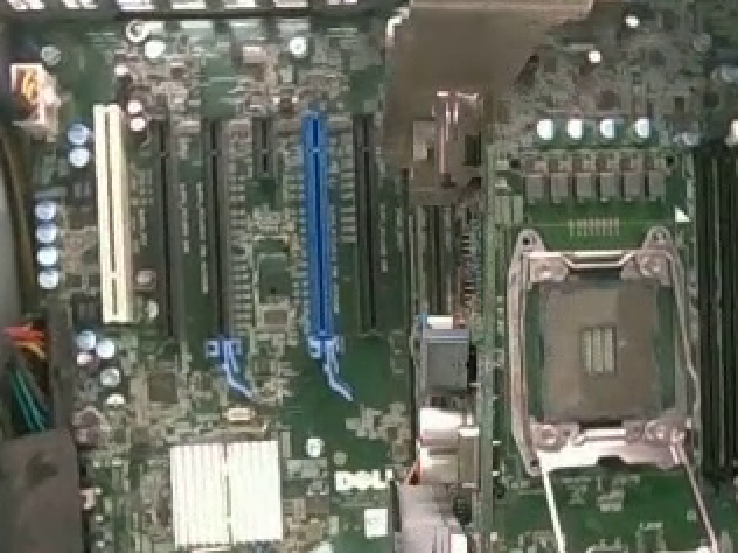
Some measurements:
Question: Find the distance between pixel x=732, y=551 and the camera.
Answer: 38.2 centimetres from the camera.

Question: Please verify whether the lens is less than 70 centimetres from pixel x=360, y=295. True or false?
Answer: True

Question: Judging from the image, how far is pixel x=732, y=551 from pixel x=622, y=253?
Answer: approx 13.8 centimetres

